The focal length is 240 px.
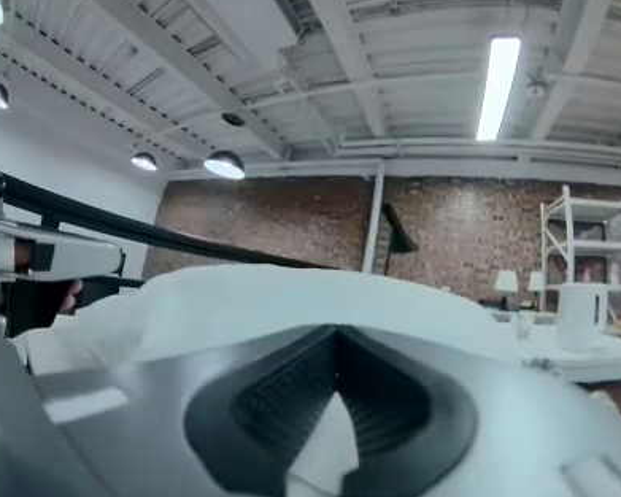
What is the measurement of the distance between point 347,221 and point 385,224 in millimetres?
554

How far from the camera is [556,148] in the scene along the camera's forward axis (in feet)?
5.728

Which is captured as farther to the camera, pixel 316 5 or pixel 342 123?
pixel 342 123

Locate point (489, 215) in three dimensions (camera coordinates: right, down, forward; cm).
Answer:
(217.9, -34.7, 243.3)

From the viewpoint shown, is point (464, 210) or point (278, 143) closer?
point (464, 210)

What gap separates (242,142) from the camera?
430.1 cm

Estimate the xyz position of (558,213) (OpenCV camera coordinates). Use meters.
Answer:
(2.745, -0.282, 1.850)

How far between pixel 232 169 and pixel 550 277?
3.986m

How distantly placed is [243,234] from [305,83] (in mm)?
2755

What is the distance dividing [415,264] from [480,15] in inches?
105.21

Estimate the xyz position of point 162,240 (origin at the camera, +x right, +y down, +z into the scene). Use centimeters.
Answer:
(-61.4, -1.8, 93.3)

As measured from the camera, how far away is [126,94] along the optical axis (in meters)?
3.046

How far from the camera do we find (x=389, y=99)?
7.766 ft

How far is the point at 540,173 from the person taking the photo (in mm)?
2113

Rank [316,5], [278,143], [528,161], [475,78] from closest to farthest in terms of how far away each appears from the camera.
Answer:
[316,5]
[475,78]
[528,161]
[278,143]

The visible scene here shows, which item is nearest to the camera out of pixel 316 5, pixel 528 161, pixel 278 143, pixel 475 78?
pixel 316 5

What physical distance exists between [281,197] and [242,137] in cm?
142.1

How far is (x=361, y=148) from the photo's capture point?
3016mm

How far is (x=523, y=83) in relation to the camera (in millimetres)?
1473

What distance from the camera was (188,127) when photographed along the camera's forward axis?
404.8 cm

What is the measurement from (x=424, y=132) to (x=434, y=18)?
170.6 centimetres

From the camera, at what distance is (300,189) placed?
3833 millimetres

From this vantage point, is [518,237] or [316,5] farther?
[518,237]
